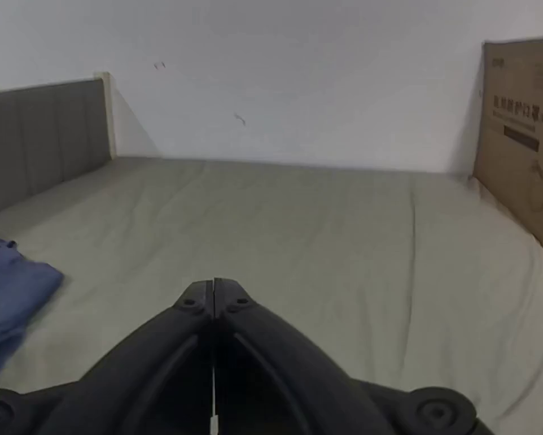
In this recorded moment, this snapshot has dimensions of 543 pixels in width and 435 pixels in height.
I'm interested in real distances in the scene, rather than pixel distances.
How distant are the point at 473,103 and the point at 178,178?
111.4 cm

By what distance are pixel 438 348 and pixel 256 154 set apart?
962mm

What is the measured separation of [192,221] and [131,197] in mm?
250

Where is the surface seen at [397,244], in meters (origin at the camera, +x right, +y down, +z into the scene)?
(0.273, 0.067, 0.675)

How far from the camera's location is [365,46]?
0.987m

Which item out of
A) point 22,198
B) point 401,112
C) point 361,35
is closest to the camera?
point 22,198

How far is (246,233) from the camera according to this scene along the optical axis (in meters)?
0.717

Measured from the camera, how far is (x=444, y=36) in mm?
928

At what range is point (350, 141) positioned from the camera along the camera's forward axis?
1.144 m

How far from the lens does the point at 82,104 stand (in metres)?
1.015

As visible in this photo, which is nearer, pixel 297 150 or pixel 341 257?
pixel 341 257

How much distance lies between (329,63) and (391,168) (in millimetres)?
449

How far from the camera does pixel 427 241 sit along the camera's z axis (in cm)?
68.1

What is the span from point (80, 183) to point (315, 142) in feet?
2.811

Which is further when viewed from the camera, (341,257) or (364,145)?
(364,145)

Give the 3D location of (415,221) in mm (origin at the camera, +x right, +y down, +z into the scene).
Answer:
(361, 21, 769)

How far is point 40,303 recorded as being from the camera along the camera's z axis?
17.17 inches

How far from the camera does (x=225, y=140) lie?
1.211 metres

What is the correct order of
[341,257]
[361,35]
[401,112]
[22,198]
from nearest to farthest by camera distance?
1. [341,257]
2. [22,198]
3. [361,35]
4. [401,112]

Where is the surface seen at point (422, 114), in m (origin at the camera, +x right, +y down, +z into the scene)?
(0.565, -0.344, 1.062)

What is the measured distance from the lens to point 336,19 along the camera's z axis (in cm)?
96.0

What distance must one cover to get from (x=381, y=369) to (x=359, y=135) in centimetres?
90.4

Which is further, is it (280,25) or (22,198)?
(280,25)
